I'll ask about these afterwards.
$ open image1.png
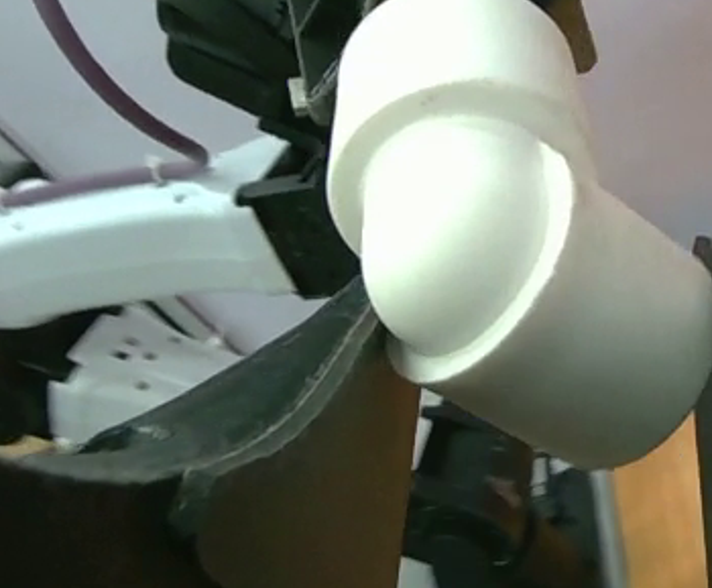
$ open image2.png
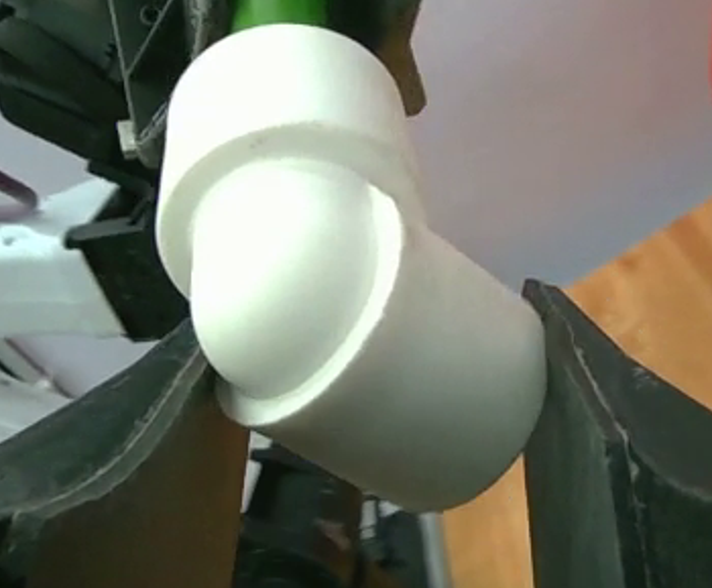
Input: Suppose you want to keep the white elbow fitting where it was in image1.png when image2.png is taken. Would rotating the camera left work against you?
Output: No
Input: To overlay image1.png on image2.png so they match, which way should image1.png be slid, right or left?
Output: Left
